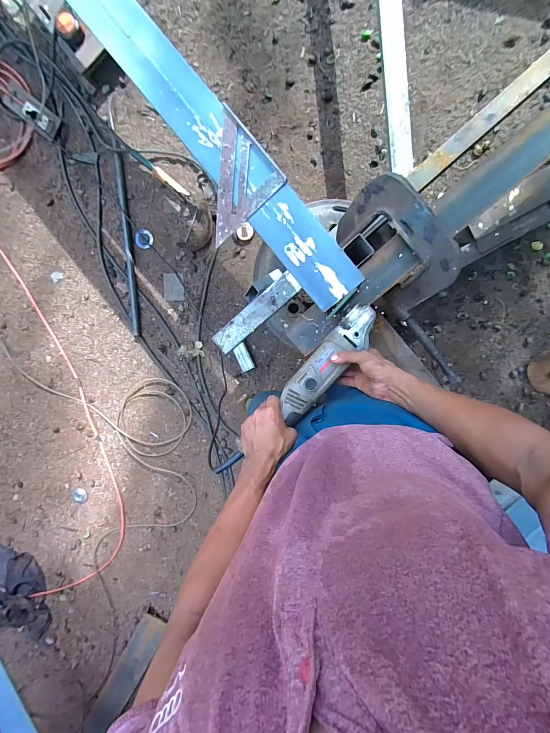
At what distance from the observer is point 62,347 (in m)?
1.471

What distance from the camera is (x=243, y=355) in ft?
4.470

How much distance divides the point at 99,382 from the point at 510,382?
1.667m

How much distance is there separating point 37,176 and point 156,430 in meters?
1.152

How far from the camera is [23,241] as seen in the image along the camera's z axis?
4.753ft

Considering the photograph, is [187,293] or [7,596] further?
[7,596]

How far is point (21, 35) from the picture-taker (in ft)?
4.377

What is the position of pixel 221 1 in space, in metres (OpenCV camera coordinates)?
(-0.194, -1.329, 1.245)

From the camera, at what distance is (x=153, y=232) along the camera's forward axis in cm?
137.5

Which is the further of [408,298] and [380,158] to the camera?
[380,158]

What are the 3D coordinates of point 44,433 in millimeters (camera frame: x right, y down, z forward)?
(-1051, 305, 1559)

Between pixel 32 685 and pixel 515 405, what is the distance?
8.678 ft

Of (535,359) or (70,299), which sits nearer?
(535,359)

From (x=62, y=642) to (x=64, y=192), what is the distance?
6.998ft

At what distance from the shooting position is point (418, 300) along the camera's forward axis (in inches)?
28.60

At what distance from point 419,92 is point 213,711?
63.37 inches

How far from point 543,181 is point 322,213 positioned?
0.736 meters

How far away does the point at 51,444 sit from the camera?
1.565 metres

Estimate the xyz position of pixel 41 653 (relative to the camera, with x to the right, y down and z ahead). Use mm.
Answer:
(-1196, 1469, 1748)

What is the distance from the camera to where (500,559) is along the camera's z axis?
0.193 metres

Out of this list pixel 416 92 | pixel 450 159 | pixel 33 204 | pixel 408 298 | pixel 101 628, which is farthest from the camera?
pixel 101 628

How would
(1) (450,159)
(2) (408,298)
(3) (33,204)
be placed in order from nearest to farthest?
(2) (408,298)
(1) (450,159)
(3) (33,204)

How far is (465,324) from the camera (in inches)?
50.09
